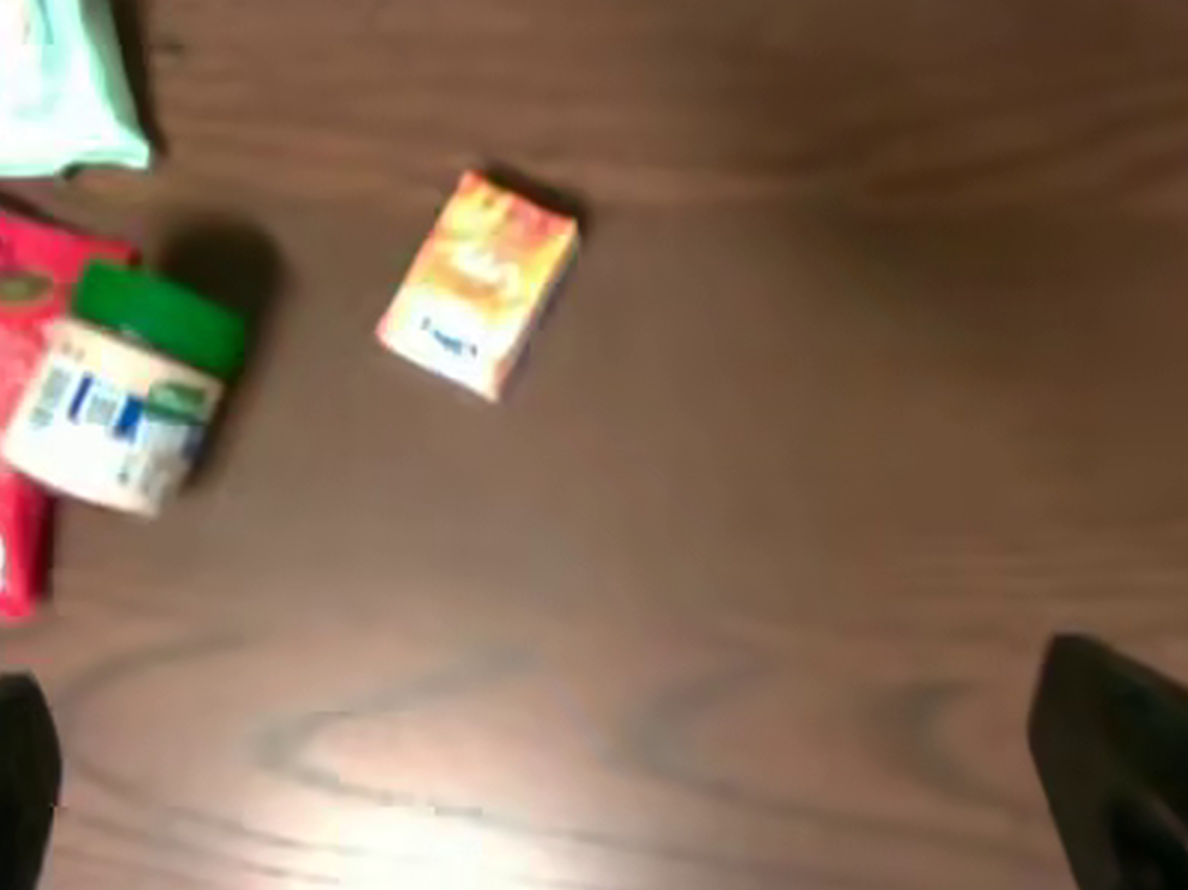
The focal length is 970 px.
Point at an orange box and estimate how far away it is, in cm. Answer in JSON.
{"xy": [480, 281], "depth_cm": 36.8}
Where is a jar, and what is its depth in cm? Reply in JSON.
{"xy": [120, 391], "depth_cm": 34.1}
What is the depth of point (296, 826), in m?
0.37
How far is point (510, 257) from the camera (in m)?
0.37
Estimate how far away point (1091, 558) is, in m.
0.35
